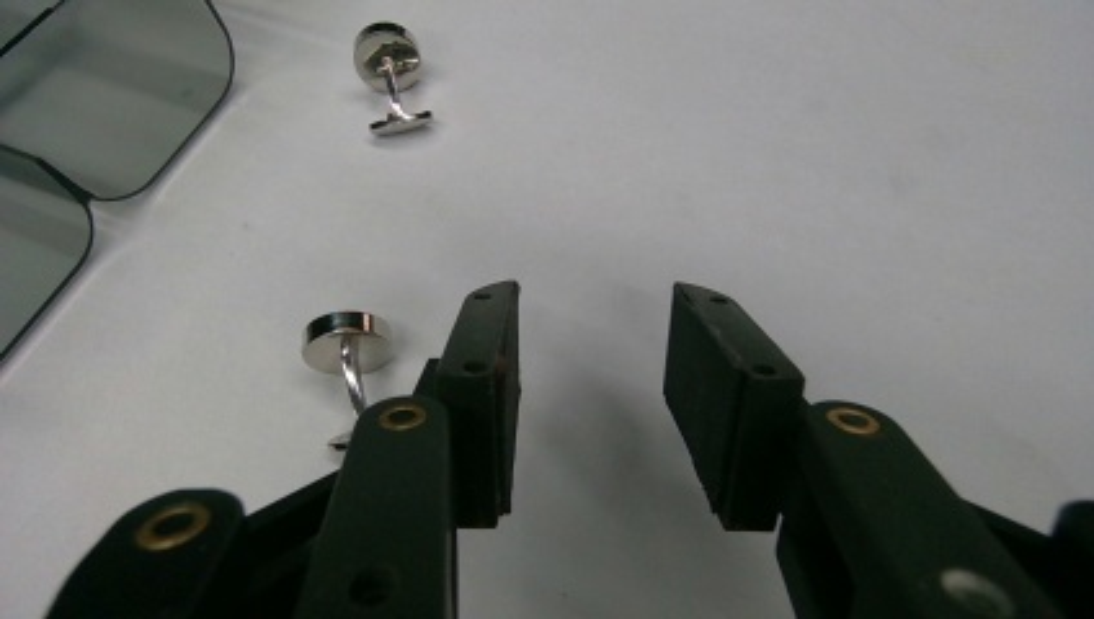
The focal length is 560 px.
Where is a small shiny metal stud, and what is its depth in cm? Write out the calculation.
Position in the image: (385, 47)
Opposite edges: (368, 83), (418, 70)
Span in the image = √((418 − 368)² + (83 − 70)²) = 52 px
True span ≈ 1.5 cm
Distance = focal length × true span ÷ span in the image = 560 × 1.5 ÷ 52 = 16.2 cm
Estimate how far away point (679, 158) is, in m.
0.148
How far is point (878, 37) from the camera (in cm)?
16.6
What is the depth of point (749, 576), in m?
0.106
